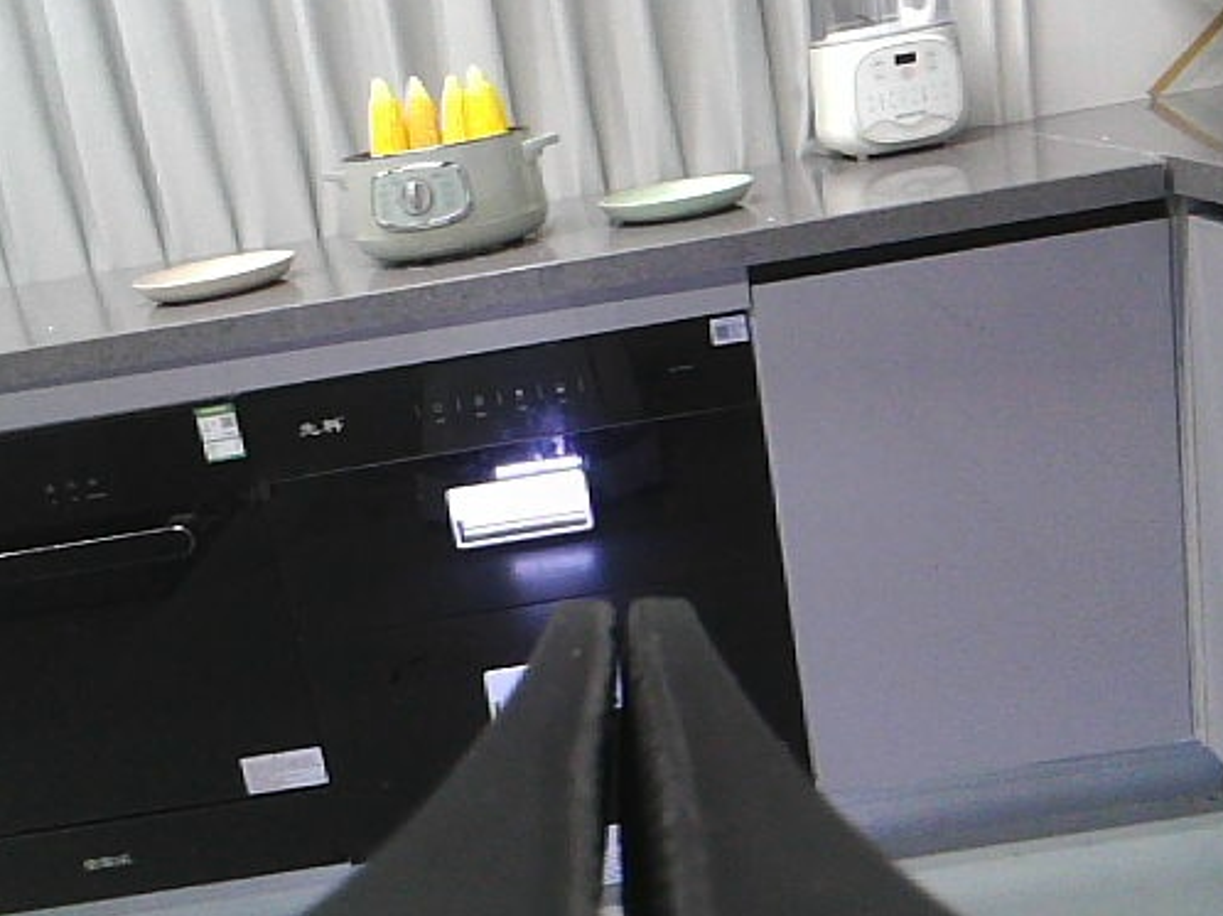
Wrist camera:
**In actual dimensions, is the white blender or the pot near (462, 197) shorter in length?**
the pot

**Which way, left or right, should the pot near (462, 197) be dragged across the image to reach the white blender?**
right

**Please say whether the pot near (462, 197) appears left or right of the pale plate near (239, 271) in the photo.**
right

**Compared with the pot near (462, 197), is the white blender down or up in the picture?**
up

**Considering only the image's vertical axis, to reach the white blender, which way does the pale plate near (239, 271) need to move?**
up

